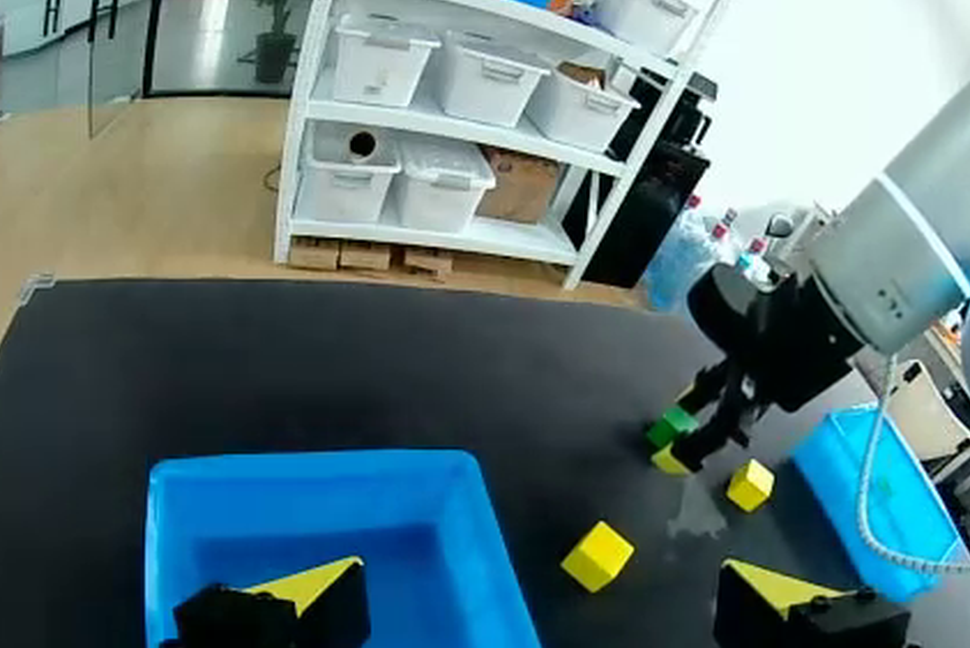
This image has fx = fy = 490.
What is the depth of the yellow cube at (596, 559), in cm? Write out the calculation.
True span ≈ 3.7 cm
Edge pixels: (579, 580), (617, 536)
Span in the image = sqrt((617 - 579)^2 + (580 - 536)^2) = 58 px
Distance from the camera = focal length * true span / span in the image = 490 * 3.7 / 58 = 31.3 cm
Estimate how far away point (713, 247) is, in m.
1.76
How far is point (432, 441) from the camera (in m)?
0.33
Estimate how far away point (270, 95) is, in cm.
214.9
